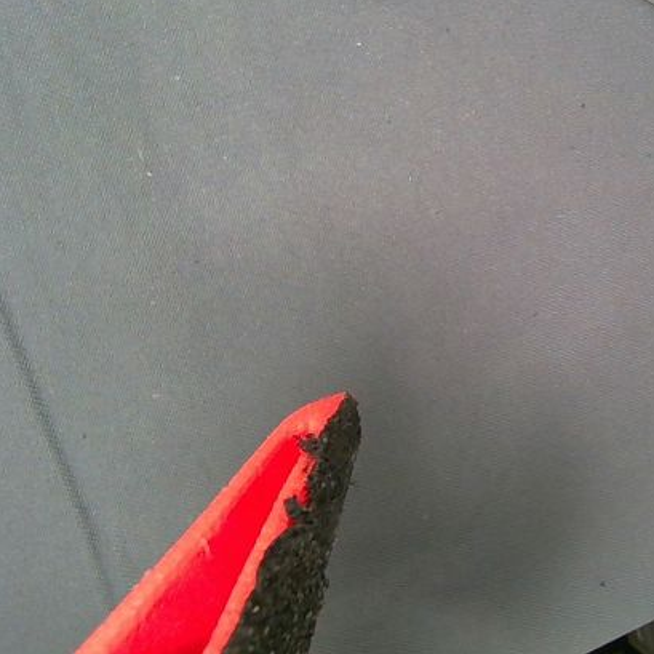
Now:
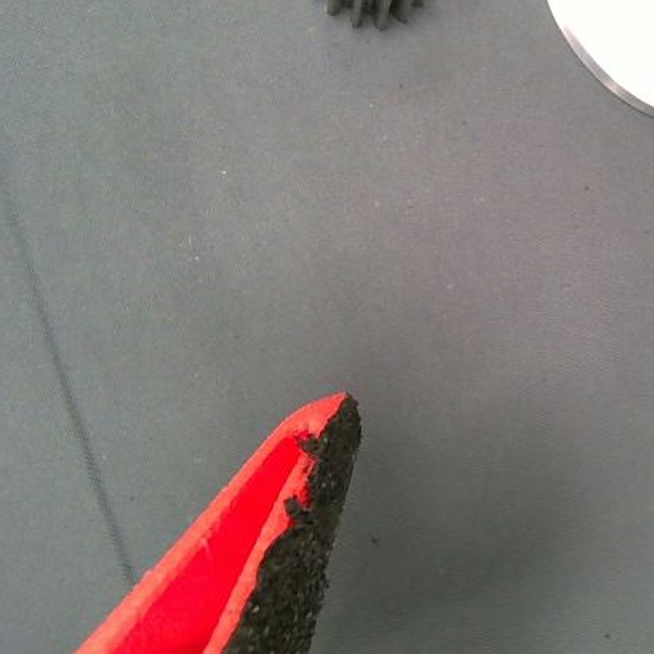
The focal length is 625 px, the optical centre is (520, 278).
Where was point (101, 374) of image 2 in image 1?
[44, 300]
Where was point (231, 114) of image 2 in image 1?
[183, 11]
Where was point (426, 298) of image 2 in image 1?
[406, 222]
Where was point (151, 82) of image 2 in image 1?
out of view
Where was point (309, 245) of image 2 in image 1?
[275, 161]
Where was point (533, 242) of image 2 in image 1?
[524, 163]
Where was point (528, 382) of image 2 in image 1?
[518, 316]
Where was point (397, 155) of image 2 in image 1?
[372, 63]
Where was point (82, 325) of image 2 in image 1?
[20, 245]
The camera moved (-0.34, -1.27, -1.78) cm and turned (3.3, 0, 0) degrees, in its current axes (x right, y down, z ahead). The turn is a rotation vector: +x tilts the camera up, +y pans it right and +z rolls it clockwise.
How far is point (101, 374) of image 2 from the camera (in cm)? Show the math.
Same point in image 1: (44, 300)
Lens distortion: too large to triangulate
Estimated depth: about 17.8 cm
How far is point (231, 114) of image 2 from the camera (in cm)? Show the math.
Same point in image 1: (183, 11)
Lens distortion: small
Without the rotation = (183, 11) rotated by (-3.3, 0, 0) degrees = (191, 53)
Parallax in y = 53 - 114 = -61 px
Pixels from centre = 53 - 278 = -225 px
Depth = (focal length * move down - pixels from centre * move ahead) / parallax = (625 * (-1.27) - (-225) * (-1.78)) / (-61) = (-793.75 - 400.5) / (-61) = -1194.25 / (-61) = 19.6 cm
